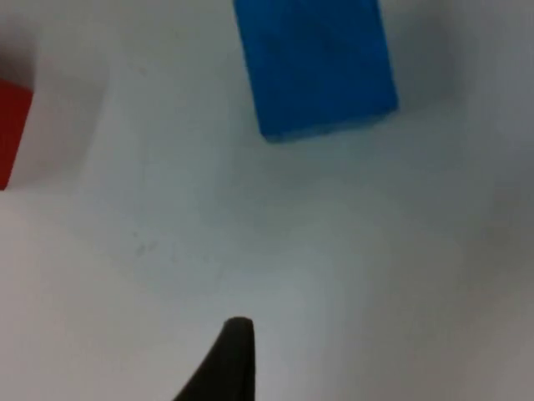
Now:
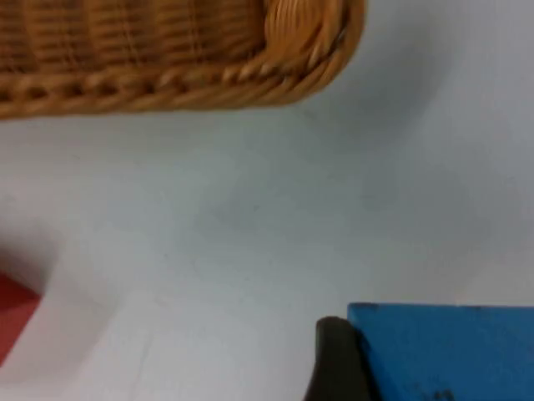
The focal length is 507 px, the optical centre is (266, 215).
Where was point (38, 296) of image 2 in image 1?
[30, 92]
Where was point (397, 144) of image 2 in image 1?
out of view
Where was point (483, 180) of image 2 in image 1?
out of view
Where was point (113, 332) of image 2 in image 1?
[109, 117]
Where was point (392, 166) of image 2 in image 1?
out of view
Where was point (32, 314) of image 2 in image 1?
[31, 113]
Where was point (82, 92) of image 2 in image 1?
out of view
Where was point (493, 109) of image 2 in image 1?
out of view
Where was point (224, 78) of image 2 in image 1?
out of view
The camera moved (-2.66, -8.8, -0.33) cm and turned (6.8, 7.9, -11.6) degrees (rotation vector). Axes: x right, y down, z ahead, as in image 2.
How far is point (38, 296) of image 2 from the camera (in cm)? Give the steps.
Match in image 1: (30, 92)
Lens distortion: small
Corrected for the turn = (30, 92) rotated by (-6.8, -7.9, 11.6) degrees = (-27, 93)
Shift in y = 93 - 296 = -203 px
Pixels from centre = 93 - 215 = -122 px
Depth = (focal length * move down - pixels from centre * move ahead) / shift = (507 * (-8.8) - (-122) * (-0.33)) / (-203) = (-4461.6 - 40.26) / (-203) = -4501.86 / (-203) = 22.2 cm
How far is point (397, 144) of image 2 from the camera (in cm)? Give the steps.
Match in image 1: out of view, so can't triangulate
Depth by eye ~ 24.3 cm
